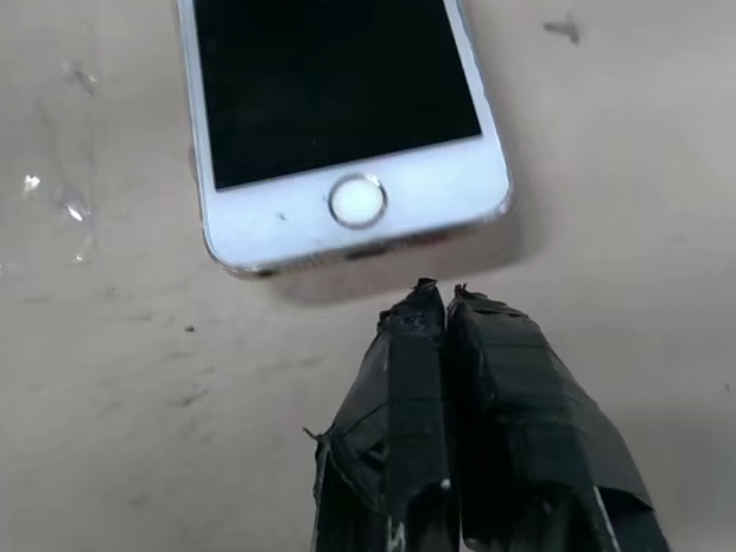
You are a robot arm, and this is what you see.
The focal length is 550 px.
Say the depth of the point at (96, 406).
0.108 metres.
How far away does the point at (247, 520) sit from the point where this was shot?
0.101 metres.
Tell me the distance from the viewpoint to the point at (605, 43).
0.117 metres.
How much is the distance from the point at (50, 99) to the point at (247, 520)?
0.099 metres.
